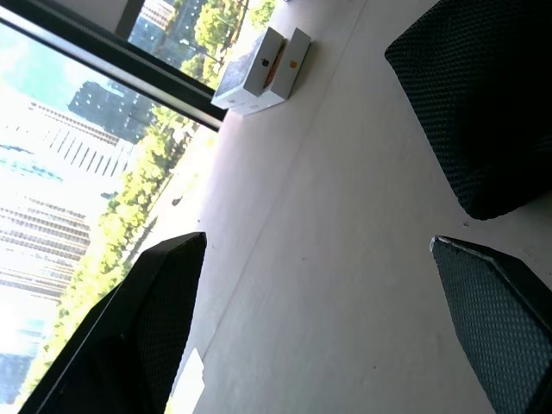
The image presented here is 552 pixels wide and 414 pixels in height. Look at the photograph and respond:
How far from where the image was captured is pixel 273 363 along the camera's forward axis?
229mm

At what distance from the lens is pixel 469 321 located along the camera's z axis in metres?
0.083

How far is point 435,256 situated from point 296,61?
1.190ft

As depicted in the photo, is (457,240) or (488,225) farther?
(488,225)

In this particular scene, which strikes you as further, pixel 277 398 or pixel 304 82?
pixel 304 82

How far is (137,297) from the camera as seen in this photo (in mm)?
65

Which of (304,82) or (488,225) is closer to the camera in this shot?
(488,225)

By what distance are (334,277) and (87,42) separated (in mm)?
801

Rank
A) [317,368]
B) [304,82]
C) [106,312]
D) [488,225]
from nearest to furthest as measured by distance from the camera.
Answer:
1. [106,312]
2. [488,225]
3. [317,368]
4. [304,82]

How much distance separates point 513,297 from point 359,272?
125 millimetres

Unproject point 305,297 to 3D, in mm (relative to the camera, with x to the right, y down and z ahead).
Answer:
(19, 59, 224)

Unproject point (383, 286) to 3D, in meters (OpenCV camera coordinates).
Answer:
(0.053, 0.039, 0.169)

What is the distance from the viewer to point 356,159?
23.3 centimetres

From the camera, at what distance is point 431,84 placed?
0.175 m

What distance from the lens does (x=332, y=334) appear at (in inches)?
7.46

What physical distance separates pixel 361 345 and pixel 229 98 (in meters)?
0.415

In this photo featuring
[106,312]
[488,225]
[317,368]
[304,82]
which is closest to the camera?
[106,312]

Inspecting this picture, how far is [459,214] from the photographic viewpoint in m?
0.144

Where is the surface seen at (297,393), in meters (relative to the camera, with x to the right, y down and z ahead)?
(0.012, 0.109, 0.198)

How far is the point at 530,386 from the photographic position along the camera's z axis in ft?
0.207

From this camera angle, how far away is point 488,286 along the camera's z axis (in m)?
0.074

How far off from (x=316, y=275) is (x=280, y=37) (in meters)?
0.334

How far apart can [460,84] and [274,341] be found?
0.192m
